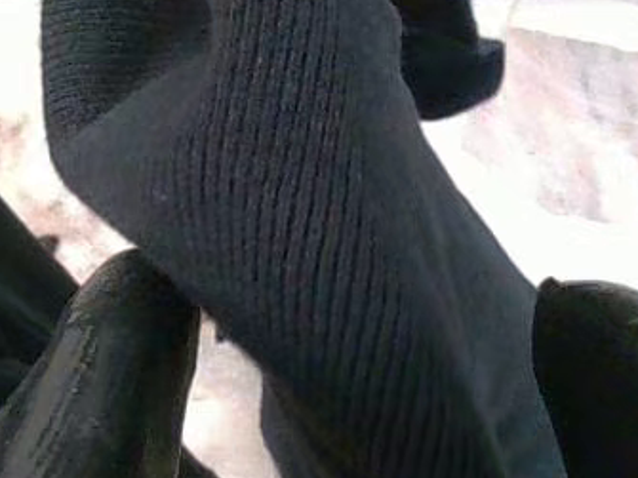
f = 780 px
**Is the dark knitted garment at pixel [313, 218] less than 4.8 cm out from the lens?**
no

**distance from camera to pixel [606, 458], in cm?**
7.9 cm

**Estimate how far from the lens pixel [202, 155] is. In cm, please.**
7.4 cm

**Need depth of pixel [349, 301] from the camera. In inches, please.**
2.8 in

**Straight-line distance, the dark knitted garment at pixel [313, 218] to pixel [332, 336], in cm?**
1.1 cm

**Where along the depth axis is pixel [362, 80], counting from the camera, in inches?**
2.9 in

